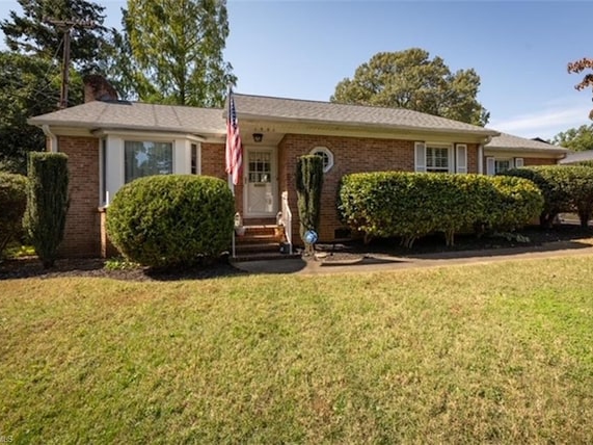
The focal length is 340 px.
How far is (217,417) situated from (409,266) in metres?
5.21

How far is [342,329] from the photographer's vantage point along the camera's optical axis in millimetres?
4137

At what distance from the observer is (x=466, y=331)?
4.01 m

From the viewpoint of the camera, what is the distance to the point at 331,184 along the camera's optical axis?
9.88m

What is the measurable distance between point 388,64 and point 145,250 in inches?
1380

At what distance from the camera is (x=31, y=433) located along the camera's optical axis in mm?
2808

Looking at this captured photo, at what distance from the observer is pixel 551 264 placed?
21.8 ft

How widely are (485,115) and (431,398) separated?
4015cm

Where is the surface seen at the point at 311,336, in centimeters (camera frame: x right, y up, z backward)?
(17, -135, -398)

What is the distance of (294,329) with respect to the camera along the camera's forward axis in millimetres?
4142

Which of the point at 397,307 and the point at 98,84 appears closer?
the point at 397,307

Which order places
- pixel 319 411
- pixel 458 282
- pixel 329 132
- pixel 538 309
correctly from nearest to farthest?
pixel 319 411
pixel 538 309
pixel 458 282
pixel 329 132

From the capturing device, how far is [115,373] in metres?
3.44

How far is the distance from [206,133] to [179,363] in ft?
25.4

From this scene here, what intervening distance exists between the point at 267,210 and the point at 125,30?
19978 mm

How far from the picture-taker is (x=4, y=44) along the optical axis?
23178 millimetres

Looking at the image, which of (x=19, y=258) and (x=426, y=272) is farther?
(x=19, y=258)

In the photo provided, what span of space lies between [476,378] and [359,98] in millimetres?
35203

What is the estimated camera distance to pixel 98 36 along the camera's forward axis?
25.2 m

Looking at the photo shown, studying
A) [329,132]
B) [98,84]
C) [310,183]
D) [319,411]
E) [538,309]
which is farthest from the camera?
[98,84]

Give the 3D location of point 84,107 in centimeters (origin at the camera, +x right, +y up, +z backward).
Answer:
(-669, 363, -1069)

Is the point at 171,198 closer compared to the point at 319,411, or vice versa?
the point at 319,411

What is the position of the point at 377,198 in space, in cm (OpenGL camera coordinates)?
(198, 60, -816)
